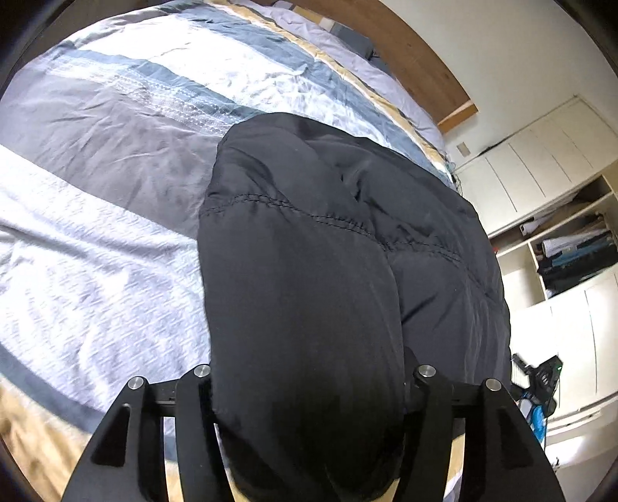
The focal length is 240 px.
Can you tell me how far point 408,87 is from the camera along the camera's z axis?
1233 mm

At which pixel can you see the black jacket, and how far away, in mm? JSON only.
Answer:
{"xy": [340, 247], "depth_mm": 134}

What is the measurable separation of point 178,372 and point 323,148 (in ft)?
0.746

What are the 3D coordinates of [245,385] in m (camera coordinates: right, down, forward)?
(-0.025, 0.046, 0.078)

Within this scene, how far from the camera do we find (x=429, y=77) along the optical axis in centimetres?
113.0

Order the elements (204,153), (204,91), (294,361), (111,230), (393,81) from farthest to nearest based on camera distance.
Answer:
(393,81) → (204,91) → (204,153) → (111,230) → (294,361)

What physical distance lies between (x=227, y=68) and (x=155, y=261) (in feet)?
1.367

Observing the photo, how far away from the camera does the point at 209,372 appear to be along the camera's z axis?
0.254 feet

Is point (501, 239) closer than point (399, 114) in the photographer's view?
No

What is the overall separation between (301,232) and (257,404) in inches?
3.54

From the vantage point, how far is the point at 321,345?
0.098 m

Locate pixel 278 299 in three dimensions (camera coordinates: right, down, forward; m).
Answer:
(-0.016, 0.016, 0.104)

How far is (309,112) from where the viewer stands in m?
0.433

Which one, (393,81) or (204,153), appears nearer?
(204,153)

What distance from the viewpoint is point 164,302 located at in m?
0.165

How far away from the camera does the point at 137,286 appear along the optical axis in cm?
15.4

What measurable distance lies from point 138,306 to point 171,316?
1.19 inches

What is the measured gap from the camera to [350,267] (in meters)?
0.130

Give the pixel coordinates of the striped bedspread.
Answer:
(116, 155)
